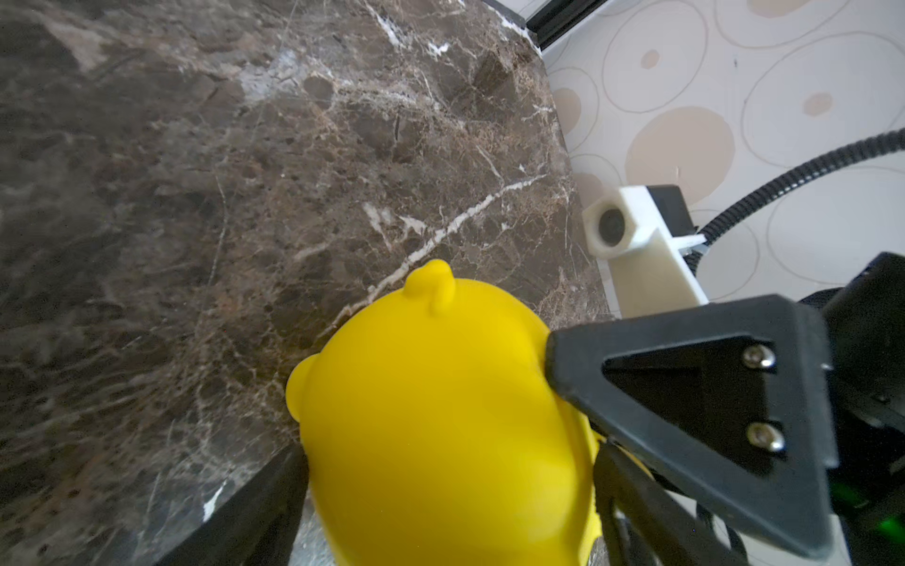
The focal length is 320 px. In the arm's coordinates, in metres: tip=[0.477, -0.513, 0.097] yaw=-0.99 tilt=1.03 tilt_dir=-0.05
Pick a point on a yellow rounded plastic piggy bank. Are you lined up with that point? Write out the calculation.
Yellow rounded plastic piggy bank: pixel (450, 453)
Spot straight below the gripper: (448, 462)
Gap right in the image ≈ -0.012 m
Gap up in the image ≈ 0.005 m
Image right, in the arm's axes = (cos(yaw), sin(yaw)) = (cos(-0.99), sin(-0.99)) = (0.549, -0.836)
Image up, in the arm's axes = (-sin(yaw), cos(yaw)) = (0.836, 0.549)
Move = gap right × image right + gap up × image up = -0.012 × (0.549, -0.836) + 0.005 × (0.836, 0.549) = (-0.002, 0.013) m
New position = tip + move = (0.477, -0.513) + (-0.002, 0.013) = (0.475, -0.500) m
Distance to move = √((-0.002)² + 0.013²) = 0.013 m
Lined up (within 0.02 m)? 0.013 < 0.02, so yes
